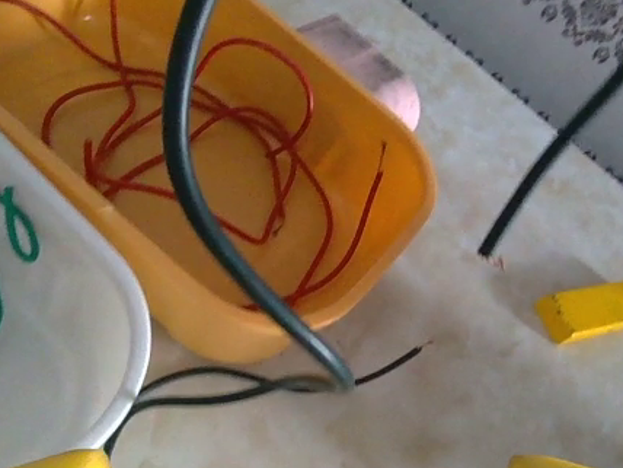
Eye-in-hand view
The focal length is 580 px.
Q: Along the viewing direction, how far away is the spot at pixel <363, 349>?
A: Relative to the camera, the spot at pixel <363, 349> sits at a depth of 29.7 cm.
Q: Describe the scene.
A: An orange container holding tangled red wire sits on a pale, marbled surface beside a white container. Dark cables with bare ends lie across and around them. A yellow block is at the right, and a pinkish object sits behind the orange container.
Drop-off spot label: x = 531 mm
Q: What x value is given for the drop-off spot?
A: The drop-off spot's x value is 531 mm.
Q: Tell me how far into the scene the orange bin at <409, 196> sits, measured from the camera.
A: From where the picture was taken, the orange bin at <409, 196> is about 29.9 cm away.
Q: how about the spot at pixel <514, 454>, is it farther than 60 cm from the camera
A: no
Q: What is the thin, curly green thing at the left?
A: A piece of green wire or cord.
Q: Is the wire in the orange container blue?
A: No, it's red.
